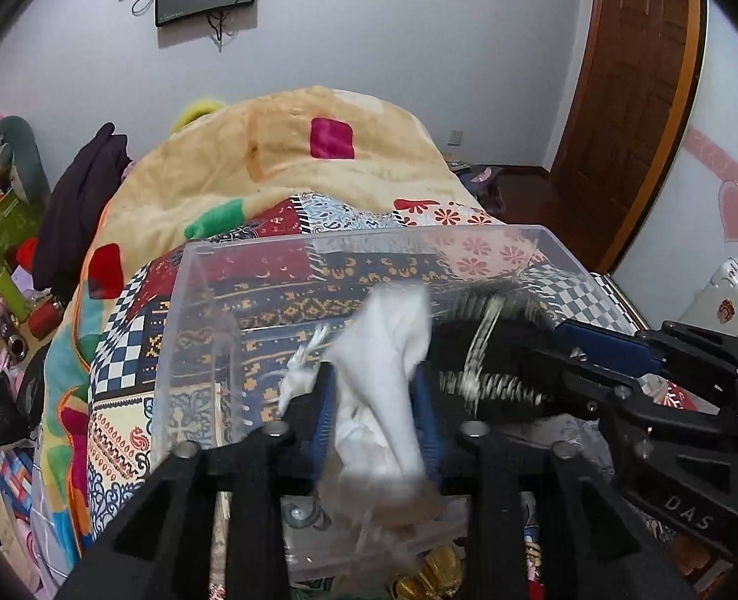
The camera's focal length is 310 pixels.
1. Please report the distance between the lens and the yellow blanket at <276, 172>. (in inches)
Roughly 18.1 inches
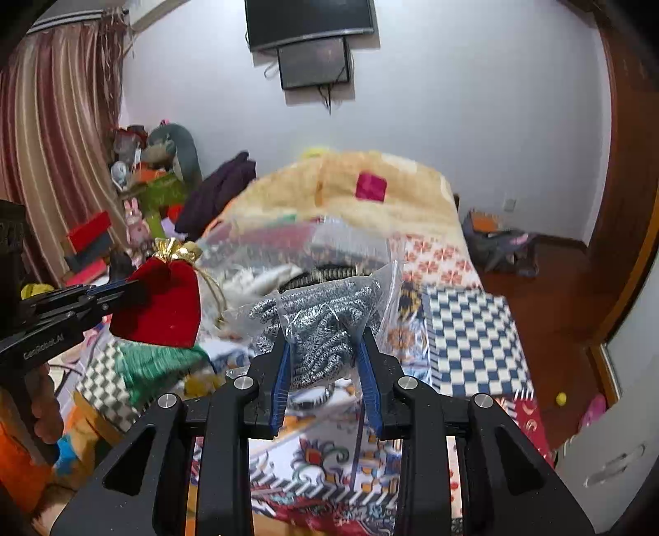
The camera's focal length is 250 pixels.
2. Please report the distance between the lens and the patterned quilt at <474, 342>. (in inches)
Roughly 9.7 inches
